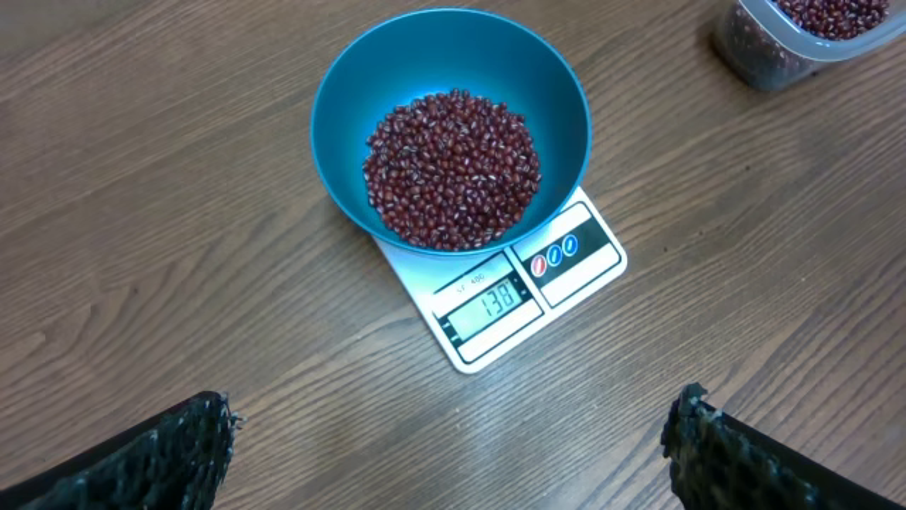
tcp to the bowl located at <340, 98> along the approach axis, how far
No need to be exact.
24 centimetres
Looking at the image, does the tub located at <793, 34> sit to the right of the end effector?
yes
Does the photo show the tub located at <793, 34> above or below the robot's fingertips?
above
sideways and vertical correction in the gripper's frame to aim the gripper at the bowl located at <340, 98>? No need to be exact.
left by 7 centimetres, up by 3 centimetres
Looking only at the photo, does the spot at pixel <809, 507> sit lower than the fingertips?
yes
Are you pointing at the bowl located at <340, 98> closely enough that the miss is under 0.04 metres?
no
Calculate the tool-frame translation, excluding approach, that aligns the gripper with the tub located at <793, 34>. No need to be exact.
right by 25 centimetres, up by 7 centimetres
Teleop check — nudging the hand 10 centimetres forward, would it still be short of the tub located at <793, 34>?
yes
